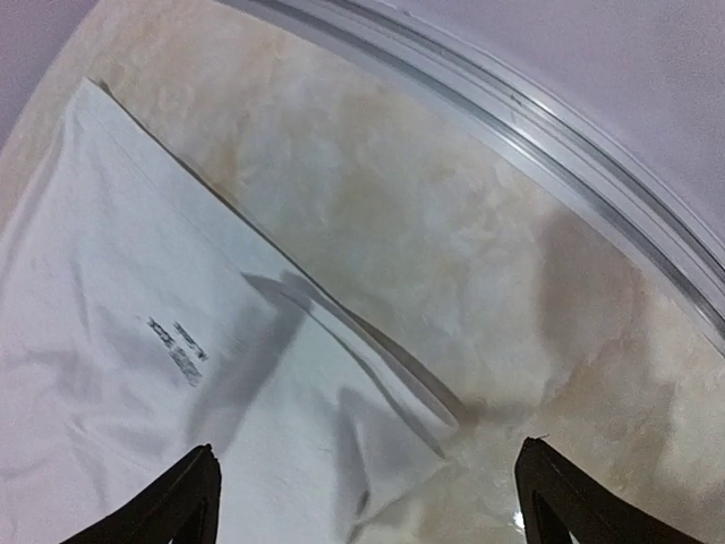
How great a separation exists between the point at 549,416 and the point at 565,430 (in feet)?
0.033

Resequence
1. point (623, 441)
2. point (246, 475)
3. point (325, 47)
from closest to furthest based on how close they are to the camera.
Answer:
point (623, 441), point (246, 475), point (325, 47)

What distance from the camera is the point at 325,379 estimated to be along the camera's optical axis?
164mm

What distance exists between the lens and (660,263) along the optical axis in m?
0.137

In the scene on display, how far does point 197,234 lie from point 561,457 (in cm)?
18.5

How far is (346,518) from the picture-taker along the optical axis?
0.154m

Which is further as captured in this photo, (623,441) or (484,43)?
(484,43)

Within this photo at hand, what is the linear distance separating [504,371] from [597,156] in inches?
4.57

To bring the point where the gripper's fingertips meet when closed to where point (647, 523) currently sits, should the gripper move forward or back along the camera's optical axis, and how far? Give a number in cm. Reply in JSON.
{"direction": "back", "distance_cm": 4.6}

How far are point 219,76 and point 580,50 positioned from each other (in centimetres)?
20.2

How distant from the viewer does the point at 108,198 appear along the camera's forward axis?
21.0cm

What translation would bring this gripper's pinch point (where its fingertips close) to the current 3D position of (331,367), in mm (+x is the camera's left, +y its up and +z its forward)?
(16, 11, 71)

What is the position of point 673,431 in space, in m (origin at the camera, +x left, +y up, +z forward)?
(-0.139, -0.072, 0.125)

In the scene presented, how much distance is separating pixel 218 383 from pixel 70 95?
28.4 cm

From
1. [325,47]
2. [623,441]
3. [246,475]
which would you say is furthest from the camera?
[325,47]

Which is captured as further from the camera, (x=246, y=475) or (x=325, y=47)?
(x=325, y=47)

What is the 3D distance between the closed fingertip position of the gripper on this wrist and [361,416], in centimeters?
6.6

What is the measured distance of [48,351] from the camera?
213 millimetres

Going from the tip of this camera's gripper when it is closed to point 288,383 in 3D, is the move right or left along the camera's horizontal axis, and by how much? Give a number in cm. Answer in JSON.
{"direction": "left", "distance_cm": 3.6}

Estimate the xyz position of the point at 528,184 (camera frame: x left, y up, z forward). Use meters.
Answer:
(-0.071, 0.037, 0.154)

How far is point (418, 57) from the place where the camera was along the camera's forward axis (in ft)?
0.642

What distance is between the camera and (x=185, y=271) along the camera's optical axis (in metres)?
0.188

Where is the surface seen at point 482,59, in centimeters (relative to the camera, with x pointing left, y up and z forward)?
(-7.1, 12.7, 20.2)

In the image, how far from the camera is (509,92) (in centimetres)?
18.7

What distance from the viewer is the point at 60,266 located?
8.55 inches

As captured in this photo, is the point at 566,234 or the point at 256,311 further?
the point at 256,311

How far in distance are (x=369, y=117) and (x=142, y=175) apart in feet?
0.465
